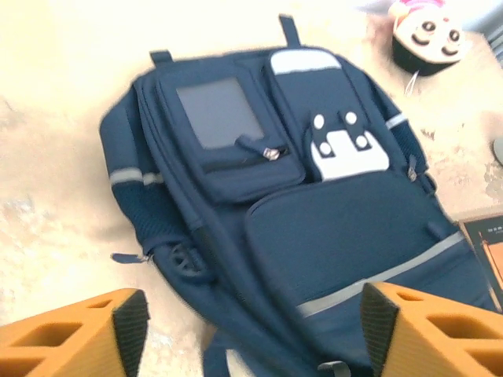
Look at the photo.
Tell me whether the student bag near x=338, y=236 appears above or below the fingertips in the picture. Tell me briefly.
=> The student bag near x=338, y=236 appears above the fingertips in the picture.
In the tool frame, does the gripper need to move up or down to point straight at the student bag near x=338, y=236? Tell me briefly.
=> The gripper should go down.
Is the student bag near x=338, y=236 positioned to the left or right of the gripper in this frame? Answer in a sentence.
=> Relative to the end effector, the student bag near x=338, y=236 falls on the right.
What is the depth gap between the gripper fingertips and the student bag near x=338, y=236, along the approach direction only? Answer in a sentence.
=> Only counting the approach direction, the student bag near x=338, y=236 is forward of the fingertip plane by 6.7 in.
